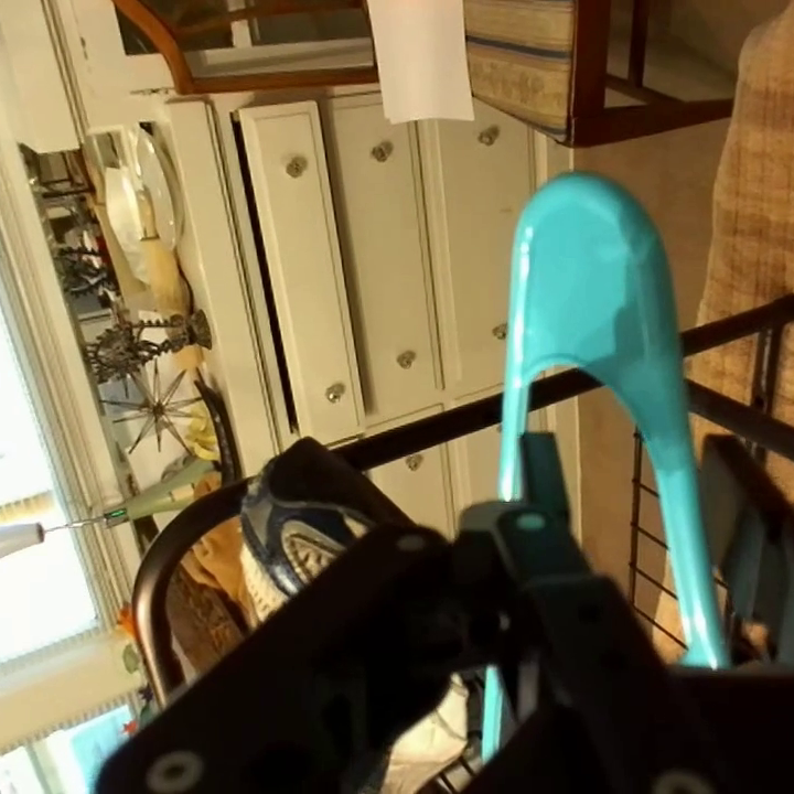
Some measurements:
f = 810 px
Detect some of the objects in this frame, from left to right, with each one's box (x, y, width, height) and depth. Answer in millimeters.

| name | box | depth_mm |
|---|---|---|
| metal starburst ornament | [101, 362, 100, 95] | 1828 |
| white plate | [105, 167, 43, 116] | 1839 |
| white plate | [131, 127, 51, 123] | 1522 |
| white drawer cabinet | [239, 101, 123, 342] | 1480 |
| white drawer cabinet | [325, 95, 115, 328] | 1627 |
| white paper sheet | [367, 0, 107, 124] | 1364 |
| white drawer cabinet | [368, 446, 86, 91] | 1872 |
| white drawer cabinet | [422, 103, 113, 293] | 1731 |
| white drawer cabinet | [448, 410, 100, 106] | 1937 |
| wooden chair | [465, 0, 268, 147] | 1167 |

